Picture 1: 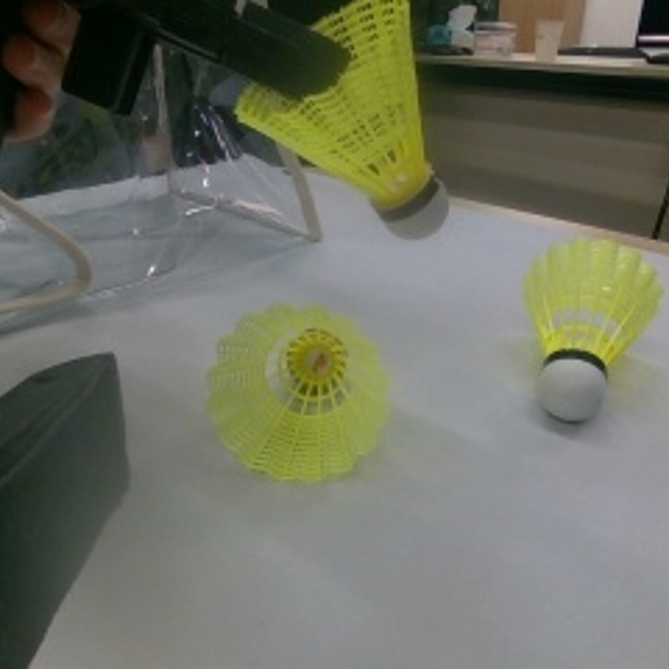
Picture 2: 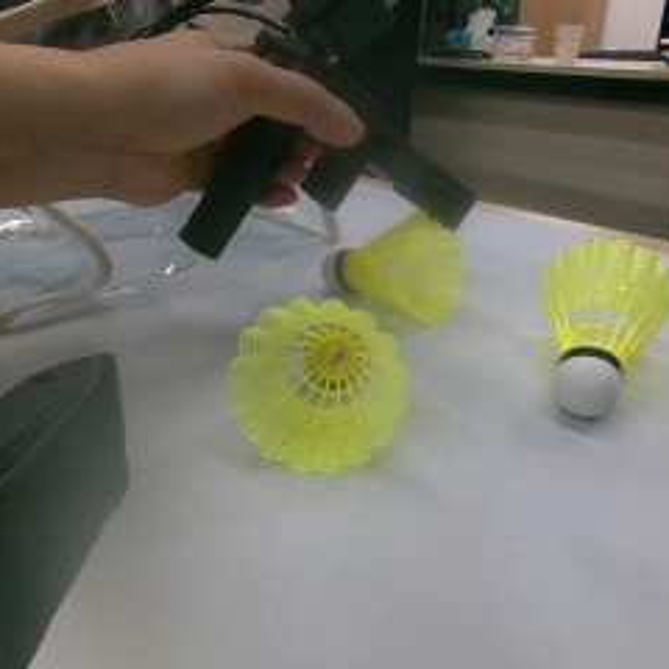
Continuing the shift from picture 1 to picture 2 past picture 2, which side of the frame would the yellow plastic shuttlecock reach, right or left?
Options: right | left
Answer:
left
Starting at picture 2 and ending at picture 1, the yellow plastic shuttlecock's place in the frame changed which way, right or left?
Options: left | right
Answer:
right
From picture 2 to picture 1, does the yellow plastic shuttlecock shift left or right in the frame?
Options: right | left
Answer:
right
